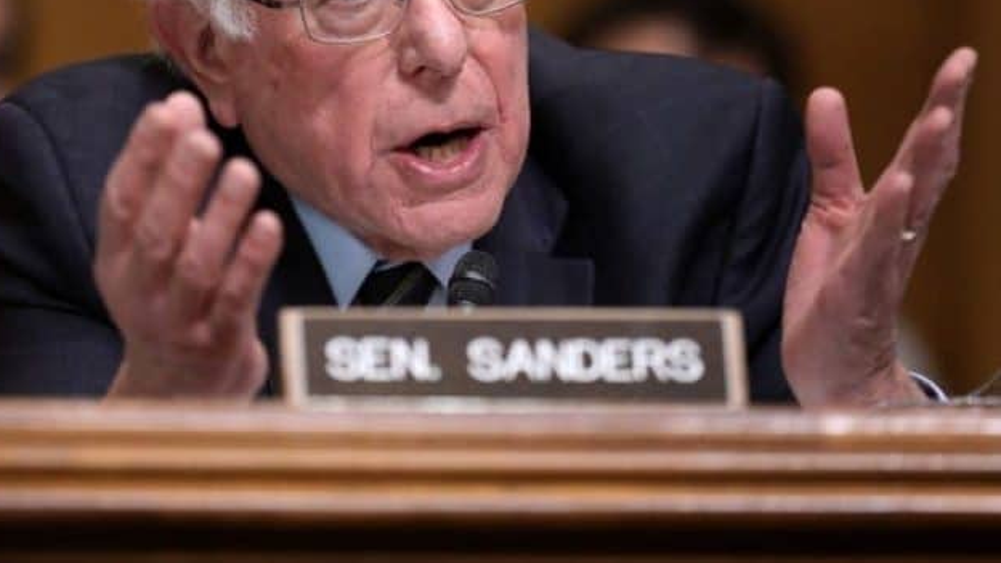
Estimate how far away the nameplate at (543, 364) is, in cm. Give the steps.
Edges: (281, 358), (746, 358)
True size across the view ≈ 20.7 cm
Size in pixels = 746 - 281 = 465 px
Focal length ≈ 7820 px
Distance from the camera = focal length · true size / size in pixels = 7820 · 20.7 / 465 = 348.1 cm
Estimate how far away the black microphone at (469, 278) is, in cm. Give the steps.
Edges: (472, 249), (472, 307)
True size across the view ≈ 2.8 cm
Size in pixels = 307 - 249 = 58 px
Distance from the camera = focal length · true size / size in pixels = 7820 · 2.8 / 58 = 377.5 cm
